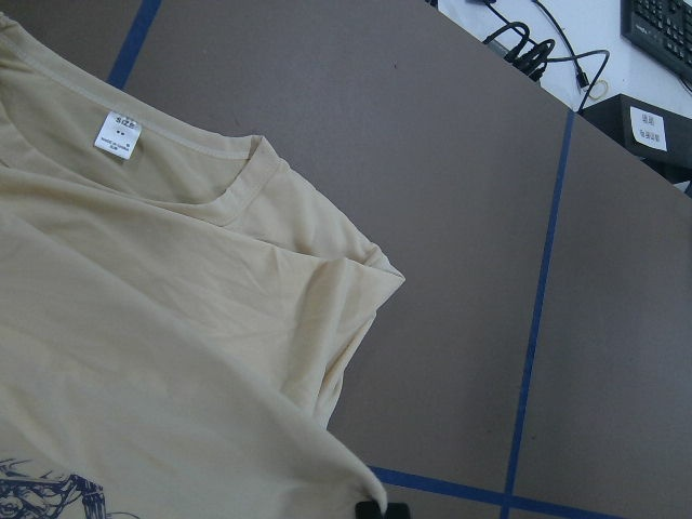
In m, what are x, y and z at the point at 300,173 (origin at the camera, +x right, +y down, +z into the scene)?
(-0.034, -0.066, 0.371)

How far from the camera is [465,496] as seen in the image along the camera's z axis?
1.348 feet

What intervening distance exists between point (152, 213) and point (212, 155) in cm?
5.8

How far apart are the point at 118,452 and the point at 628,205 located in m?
0.565

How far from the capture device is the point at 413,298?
409 millimetres

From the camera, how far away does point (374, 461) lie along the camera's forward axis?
0.373m

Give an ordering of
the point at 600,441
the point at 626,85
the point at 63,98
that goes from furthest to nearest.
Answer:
the point at 626,85 > the point at 600,441 > the point at 63,98

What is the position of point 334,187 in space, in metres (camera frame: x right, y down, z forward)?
(-0.009, -0.057, 0.384)

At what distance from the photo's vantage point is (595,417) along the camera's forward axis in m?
0.503

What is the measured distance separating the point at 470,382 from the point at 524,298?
0.334 ft

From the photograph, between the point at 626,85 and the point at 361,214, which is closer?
the point at 361,214

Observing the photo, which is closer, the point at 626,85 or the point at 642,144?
the point at 642,144

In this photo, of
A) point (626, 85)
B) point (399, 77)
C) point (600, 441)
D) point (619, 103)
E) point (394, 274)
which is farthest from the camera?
point (626, 85)

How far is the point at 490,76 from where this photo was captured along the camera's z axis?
1.591 feet

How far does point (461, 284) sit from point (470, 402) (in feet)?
0.328

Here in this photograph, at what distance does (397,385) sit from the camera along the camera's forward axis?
391 mm

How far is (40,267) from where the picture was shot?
25.8cm

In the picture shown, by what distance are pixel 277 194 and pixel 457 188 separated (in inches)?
6.91

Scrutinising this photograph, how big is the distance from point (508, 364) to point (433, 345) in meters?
0.088

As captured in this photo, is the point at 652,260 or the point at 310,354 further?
the point at 652,260

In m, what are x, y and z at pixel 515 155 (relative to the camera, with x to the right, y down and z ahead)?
(0.164, -0.104, 0.489)

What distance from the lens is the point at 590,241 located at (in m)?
0.533

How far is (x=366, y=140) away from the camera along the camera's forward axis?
1.325 ft
